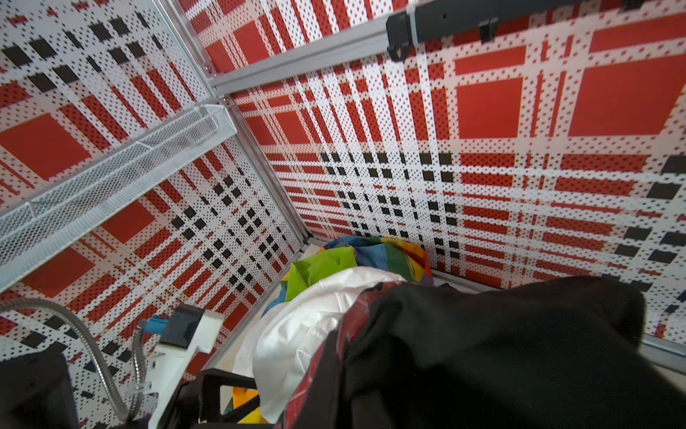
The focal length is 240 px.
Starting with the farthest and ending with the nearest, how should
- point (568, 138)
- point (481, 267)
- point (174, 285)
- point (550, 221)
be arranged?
point (174, 285), point (481, 267), point (550, 221), point (568, 138)

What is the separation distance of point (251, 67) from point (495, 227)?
19.49 inches

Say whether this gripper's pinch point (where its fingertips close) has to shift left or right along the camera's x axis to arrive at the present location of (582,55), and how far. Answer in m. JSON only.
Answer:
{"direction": "right", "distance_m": 0.220}

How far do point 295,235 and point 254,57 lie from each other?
50.0 centimetres

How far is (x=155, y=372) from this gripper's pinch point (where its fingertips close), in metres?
0.23

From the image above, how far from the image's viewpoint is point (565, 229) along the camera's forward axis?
35.2 cm

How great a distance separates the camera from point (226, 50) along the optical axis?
0.46 meters

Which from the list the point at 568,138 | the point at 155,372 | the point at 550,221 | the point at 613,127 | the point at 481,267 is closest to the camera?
the point at 155,372

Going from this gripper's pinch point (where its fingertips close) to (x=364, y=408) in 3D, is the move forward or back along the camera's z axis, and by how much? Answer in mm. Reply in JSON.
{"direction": "back", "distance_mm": 34}

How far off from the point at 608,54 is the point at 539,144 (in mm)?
96

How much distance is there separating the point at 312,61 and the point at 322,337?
1.090 feet

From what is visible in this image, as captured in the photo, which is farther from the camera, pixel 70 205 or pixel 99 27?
pixel 99 27

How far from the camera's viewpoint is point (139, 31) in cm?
43.6

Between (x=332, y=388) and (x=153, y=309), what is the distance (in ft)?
2.06

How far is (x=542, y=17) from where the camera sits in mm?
219

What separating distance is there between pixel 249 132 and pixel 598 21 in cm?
60.4

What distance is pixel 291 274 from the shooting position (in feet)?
1.82

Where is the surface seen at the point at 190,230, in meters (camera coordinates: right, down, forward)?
(-0.359, 0.044, 0.552)

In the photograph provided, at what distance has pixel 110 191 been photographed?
39.9 cm

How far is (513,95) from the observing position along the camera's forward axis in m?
0.27

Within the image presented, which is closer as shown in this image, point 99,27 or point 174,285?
point 99,27

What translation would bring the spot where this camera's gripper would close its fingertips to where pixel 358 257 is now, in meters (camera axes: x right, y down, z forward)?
(0.028, 0.058, 0.490)

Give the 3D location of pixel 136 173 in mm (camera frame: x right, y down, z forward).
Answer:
(-371, -60, 423)

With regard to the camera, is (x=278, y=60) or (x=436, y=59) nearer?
(x=436, y=59)

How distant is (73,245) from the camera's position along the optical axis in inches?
16.11

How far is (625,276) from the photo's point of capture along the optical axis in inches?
13.82

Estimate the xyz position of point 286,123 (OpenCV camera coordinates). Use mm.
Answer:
(-127, -171, 508)
